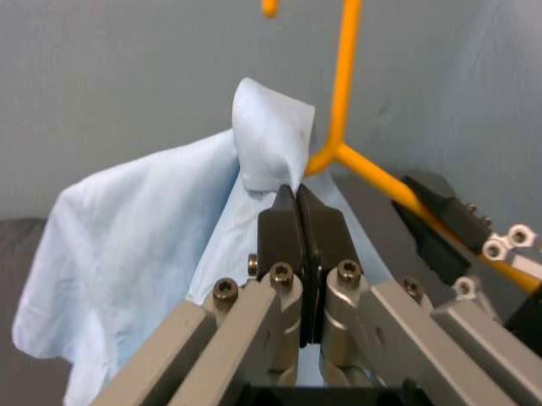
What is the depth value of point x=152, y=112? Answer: About 0.568 m.
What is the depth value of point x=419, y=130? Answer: About 0.703 m.
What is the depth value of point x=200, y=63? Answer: About 0.544 m.
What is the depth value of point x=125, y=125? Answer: About 0.570 m.
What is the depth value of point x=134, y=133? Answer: About 0.580 m.
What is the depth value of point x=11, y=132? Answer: About 0.537 m.
